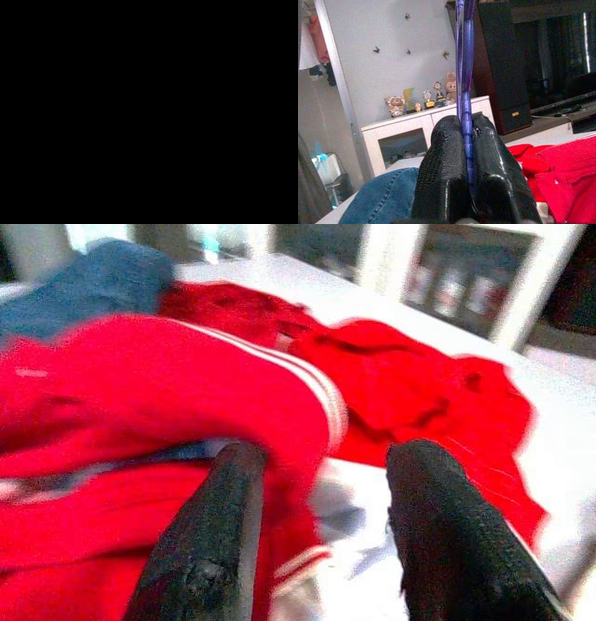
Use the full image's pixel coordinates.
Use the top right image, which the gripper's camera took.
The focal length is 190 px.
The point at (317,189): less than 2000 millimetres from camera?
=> Yes.
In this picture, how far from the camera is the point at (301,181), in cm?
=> Roughly 104.7 centimetres.
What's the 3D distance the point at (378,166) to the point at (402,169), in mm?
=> 694 millimetres or so.
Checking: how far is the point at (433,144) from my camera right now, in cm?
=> Depth: 7.3 centimetres.
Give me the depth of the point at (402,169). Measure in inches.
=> The point at (402,169) sits about 13.5 inches away.
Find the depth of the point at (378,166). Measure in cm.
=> The camera is 96.1 centimetres from the point at (378,166).
